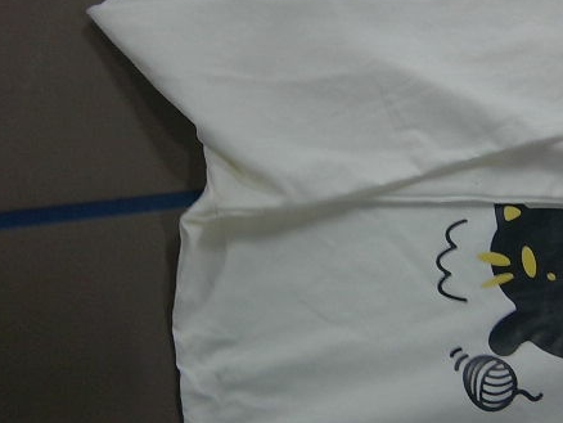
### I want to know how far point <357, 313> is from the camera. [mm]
It's 328 millimetres away.

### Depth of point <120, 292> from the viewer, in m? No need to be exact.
It's 0.31 metres away.

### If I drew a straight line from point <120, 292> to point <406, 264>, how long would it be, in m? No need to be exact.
Estimated: 0.16 metres.

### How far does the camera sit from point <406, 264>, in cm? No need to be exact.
Looks like 34 centimetres.

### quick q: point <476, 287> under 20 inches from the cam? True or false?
True.

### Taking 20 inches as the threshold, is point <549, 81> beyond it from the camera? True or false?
False.

